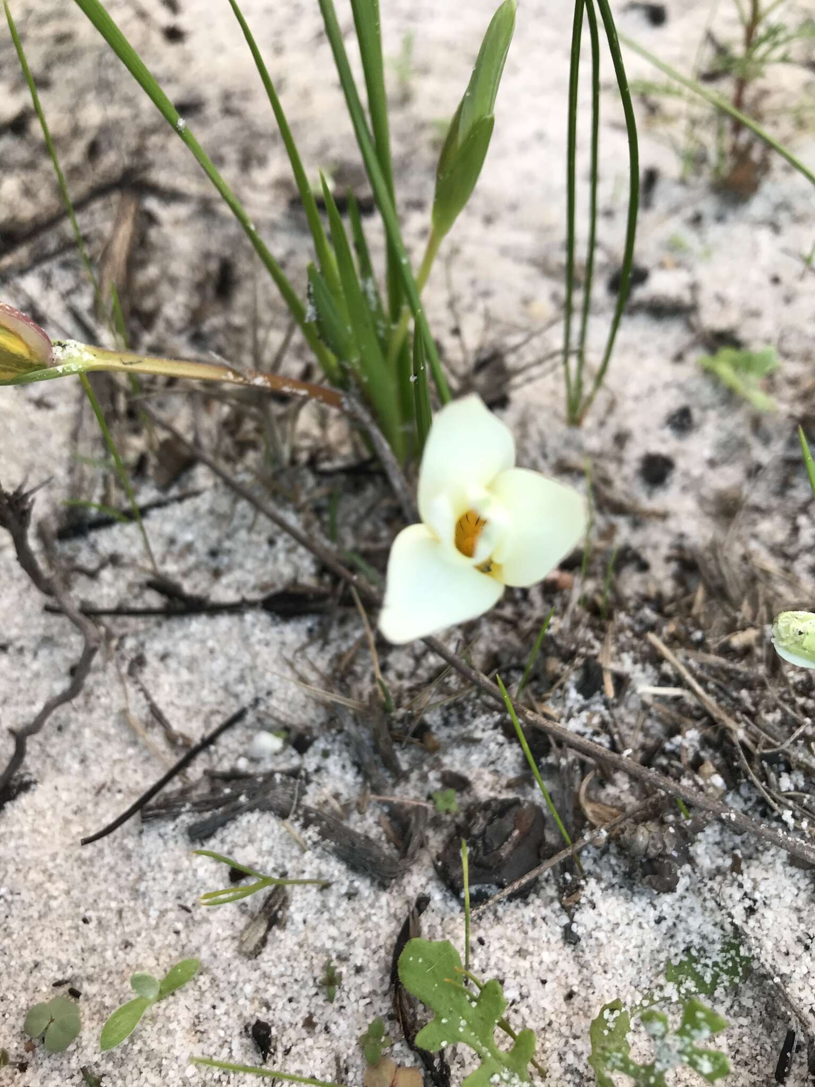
open gripper how much for the wiry stem at pixel x=165, y=367? Reply in plain English. The span of the wiry stem at pixel x=165, y=367 from edge to edge is 3 mm.
open gripper how much for the narrow grass blade at pixel x=365, y=336? Reply in plain English. The span of the narrow grass blade at pixel x=365, y=336 from edge to edge is 4 mm.
Which object, the narrow grass blade at pixel x=365, y=336 or the thin grass stem at pixel x=535, y=768, has the longer longest side? Reply in plain English. Comparing the narrow grass blade at pixel x=365, y=336 with the thin grass stem at pixel x=535, y=768 by longest dimension, the larger is the narrow grass blade.
